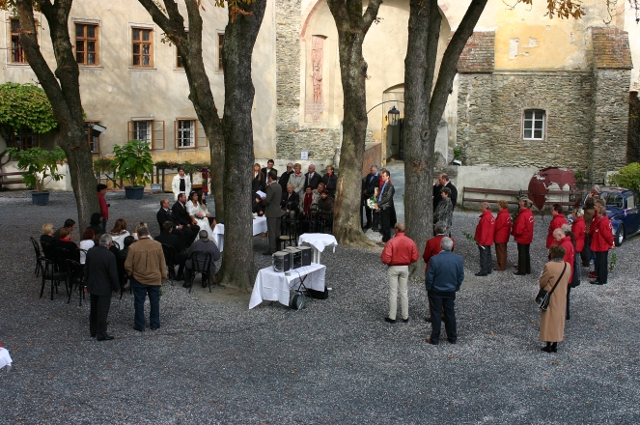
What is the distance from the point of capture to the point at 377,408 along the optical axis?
29.0 feet

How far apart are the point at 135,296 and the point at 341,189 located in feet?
26.2

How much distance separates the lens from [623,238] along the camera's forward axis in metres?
19.7

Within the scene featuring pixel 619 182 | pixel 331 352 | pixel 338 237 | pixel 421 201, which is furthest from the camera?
pixel 619 182

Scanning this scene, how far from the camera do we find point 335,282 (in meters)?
14.8

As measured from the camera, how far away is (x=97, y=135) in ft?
100

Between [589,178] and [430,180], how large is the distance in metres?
17.7

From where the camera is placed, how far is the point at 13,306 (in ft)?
41.6

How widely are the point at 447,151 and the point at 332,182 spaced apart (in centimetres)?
1216

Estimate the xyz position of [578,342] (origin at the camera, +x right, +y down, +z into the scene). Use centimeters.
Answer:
(372, 187, 1151)

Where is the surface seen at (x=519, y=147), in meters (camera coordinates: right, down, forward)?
(8.05, -2.62, 32.24)

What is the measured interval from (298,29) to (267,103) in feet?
11.8

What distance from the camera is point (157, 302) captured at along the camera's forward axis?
1145cm

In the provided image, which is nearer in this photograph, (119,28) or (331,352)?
(331,352)

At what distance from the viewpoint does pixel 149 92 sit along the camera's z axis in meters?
32.8

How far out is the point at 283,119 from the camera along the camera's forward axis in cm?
3572

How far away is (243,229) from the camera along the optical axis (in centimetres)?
1393

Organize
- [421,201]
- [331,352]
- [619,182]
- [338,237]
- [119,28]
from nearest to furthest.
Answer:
[331,352], [421,201], [338,237], [619,182], [119,28]

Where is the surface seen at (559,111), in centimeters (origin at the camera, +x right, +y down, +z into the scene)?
(947, -399, 3168)

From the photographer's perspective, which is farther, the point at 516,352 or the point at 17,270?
the point at 17,270

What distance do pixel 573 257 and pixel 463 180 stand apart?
506 inches

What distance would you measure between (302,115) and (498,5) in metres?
9.60

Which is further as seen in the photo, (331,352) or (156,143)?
(156,143)
